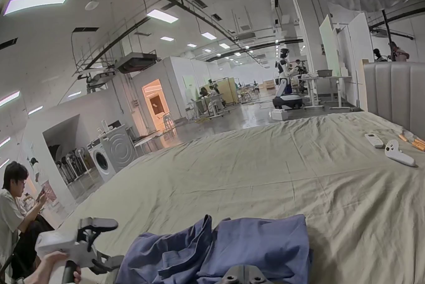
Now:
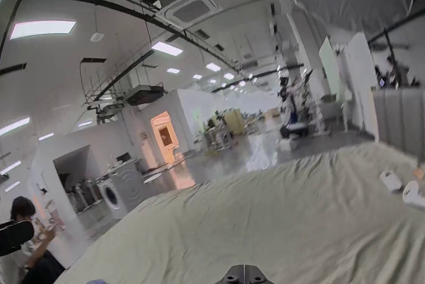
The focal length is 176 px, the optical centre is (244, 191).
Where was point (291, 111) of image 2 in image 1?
[286, 83]
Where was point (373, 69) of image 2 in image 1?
[372, 50]
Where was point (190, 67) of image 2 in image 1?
[185, 35]
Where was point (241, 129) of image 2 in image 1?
[234, 99]
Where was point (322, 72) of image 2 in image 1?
[321, 48]
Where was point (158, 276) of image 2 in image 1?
[145, 214]
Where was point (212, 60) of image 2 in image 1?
[208, 30]
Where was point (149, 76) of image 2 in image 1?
[142, 44]
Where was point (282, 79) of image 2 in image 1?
[280, 51]
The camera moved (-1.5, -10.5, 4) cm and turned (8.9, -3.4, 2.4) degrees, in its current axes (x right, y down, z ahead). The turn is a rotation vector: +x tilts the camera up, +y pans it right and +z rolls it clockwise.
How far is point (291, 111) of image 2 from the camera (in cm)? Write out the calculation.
Same point in image 1: (286, 83)
Lens distortion: too large to triangulate
Depth ≈ 380.9 cm
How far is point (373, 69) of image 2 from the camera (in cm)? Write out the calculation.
Same point in image 1: (372, 50)
Lens distortion: too large to triangulate
Depth ≈ 164.3 cm
